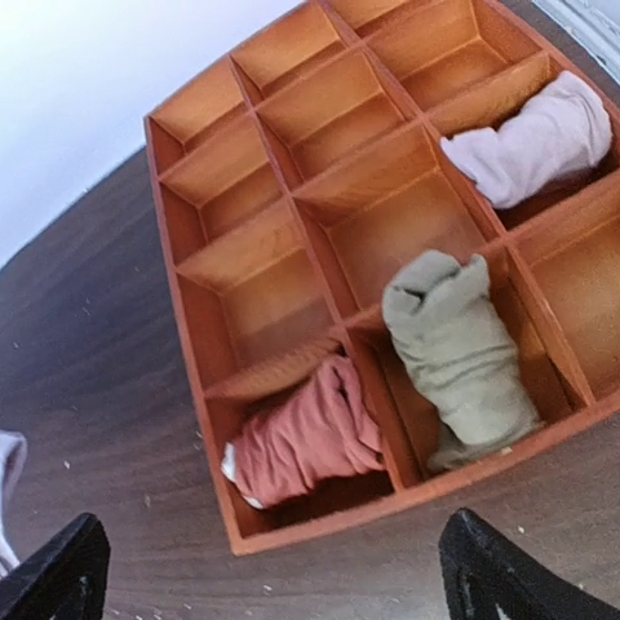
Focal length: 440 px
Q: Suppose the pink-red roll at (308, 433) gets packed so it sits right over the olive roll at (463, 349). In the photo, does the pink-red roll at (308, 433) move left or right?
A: Right.
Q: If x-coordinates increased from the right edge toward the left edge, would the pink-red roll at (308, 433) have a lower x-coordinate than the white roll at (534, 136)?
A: No.
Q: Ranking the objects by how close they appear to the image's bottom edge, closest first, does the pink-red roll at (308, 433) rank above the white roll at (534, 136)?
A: Yes.
